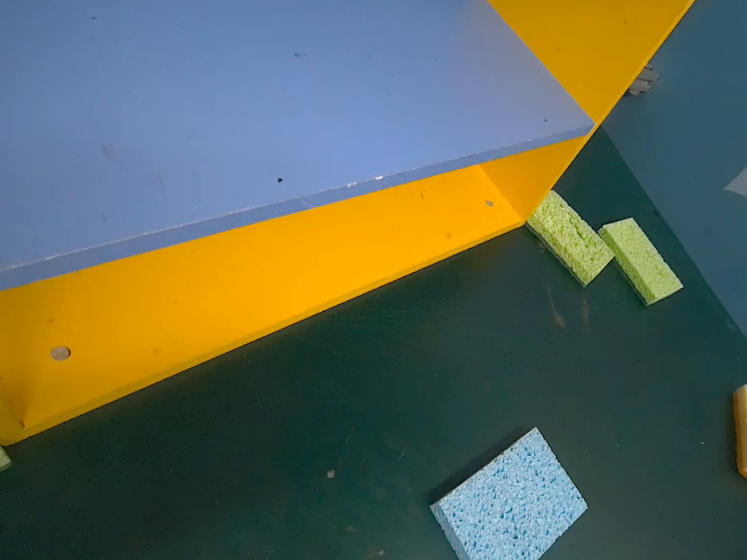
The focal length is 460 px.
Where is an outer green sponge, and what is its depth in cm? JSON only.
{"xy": [642, 264], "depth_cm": 59.1}
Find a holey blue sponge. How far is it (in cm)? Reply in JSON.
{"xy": [510, 510], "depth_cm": 35.8}
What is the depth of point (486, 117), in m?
0.367
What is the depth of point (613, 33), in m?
0.407
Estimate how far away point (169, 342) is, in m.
0.317
